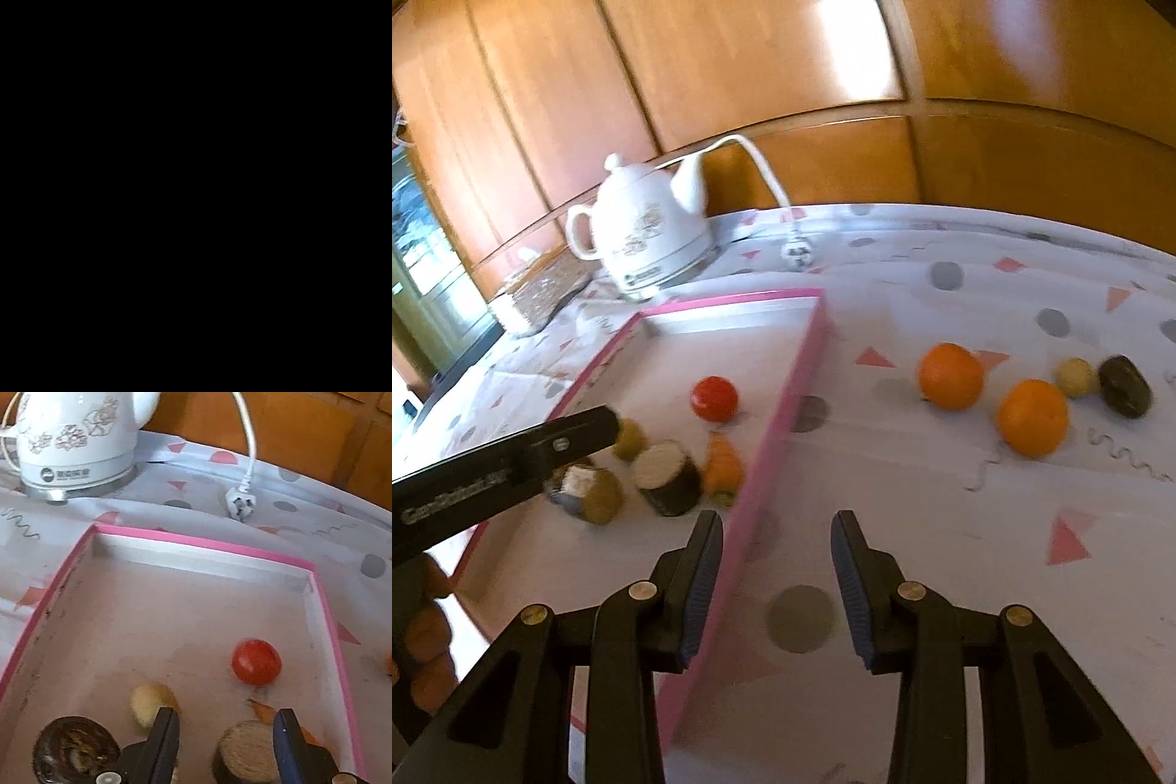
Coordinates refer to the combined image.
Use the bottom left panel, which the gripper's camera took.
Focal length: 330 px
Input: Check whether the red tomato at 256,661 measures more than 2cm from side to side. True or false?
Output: True
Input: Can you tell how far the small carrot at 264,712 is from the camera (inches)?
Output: 7.5in
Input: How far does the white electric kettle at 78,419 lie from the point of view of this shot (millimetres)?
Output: 261mm
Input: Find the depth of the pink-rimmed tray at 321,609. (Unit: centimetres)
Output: 23.6cm
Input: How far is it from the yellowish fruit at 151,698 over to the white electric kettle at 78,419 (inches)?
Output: 11.2in
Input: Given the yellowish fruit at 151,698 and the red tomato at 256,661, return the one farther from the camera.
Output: The red tomato
